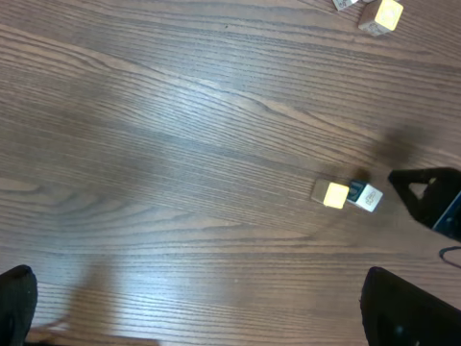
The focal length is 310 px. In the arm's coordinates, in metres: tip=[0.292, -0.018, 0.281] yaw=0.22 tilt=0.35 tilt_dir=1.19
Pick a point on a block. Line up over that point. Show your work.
Block: pixel (364, 196)
Where the gripper would land: (145, 160)
Offset right in the picture ≈ 0.285 m
Offset up in the picture ≈ -0.047 m
Picture right, in the arm's axes = (cos(yaw), sin(yaw)) = (cos(0.22), sin(0.22)) = (0.976, 0.218)
Picture up, in the arm's axes = (-sin(yaw), cos(yaw)) = (-0.218, 0.976)
Move = offset right · picture right + offset up · picture up = 0.285 · (0.976, 0.218) + (-0.047) · (-0.218, 0.976) = (0.288, 0.016) m
Goal = tip + move = (0.292, -0.018) + (0.288, 0.016) = (0.580, -0.002) m
Distance to move = √(0.288² + 0.016²) = 0.288 m
Already lined up (within 0.02 m)? 0.288 ≥ 0.02, so no
